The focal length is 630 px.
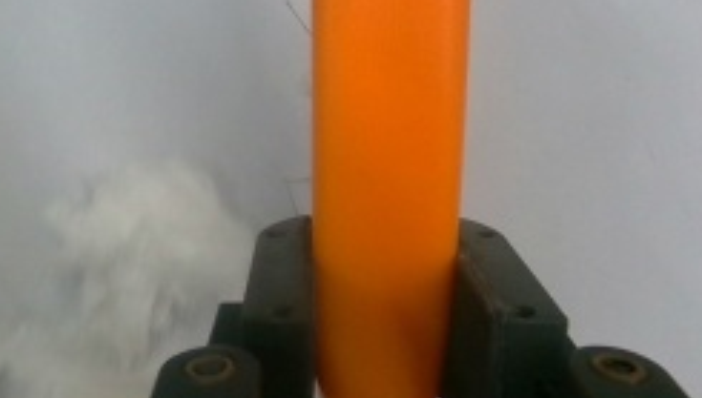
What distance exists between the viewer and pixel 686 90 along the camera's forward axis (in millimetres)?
222

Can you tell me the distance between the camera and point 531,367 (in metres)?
0.076

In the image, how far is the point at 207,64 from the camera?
218 millimetres

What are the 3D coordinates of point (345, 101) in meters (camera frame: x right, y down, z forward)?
(-0.001, -0.013, 0.085)

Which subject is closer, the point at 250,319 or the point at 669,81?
the point at 250,319

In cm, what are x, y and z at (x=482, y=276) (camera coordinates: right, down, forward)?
(1.8, 1.1, 8.6)

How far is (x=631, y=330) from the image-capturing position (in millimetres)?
199

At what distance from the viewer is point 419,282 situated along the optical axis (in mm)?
89

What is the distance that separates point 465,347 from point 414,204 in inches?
0.83

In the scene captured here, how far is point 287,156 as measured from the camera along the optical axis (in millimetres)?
210

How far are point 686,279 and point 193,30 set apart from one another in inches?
7.29

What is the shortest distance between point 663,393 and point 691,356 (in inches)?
5.97

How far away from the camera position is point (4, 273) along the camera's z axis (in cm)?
19.5

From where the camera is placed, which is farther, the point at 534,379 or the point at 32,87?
the point at 32,87

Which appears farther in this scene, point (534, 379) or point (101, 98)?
point (101, 98)

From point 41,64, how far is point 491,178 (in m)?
0.161

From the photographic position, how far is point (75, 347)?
18.9cm

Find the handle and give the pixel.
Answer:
[388, 178]
